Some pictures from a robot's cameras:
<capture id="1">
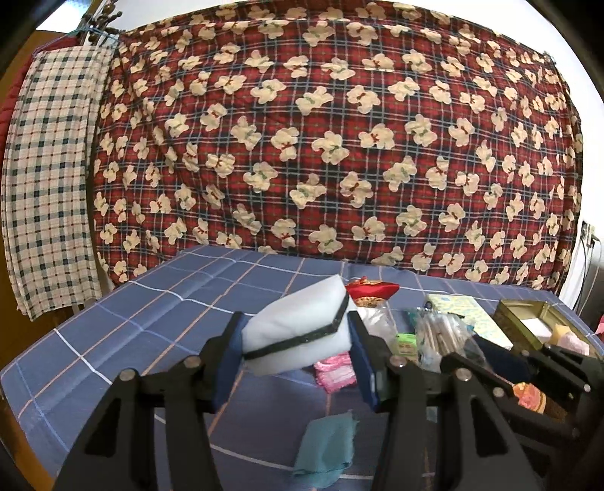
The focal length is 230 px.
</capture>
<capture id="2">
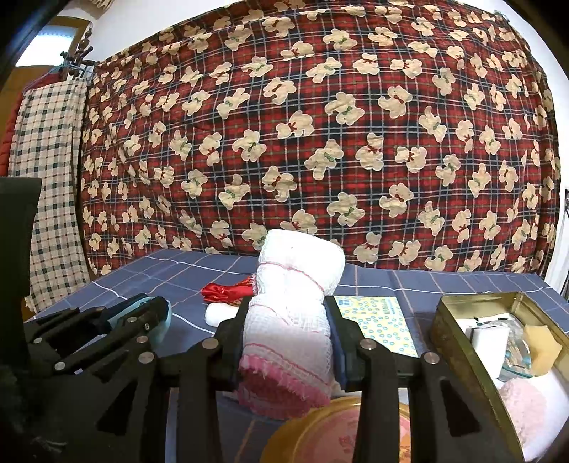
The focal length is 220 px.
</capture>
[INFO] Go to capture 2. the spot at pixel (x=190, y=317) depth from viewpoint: 27.5 cm
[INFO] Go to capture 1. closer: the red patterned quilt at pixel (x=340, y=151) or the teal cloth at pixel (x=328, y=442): the teal cloth
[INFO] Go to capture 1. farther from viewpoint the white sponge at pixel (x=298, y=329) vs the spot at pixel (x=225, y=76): the spot at pixel (x=225, y=76)
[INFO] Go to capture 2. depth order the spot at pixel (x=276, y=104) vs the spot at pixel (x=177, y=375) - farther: the spot at pixel (x=276, y=104)
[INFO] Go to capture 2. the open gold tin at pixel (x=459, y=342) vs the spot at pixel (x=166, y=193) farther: the spot at pixel (x=166, y=193)
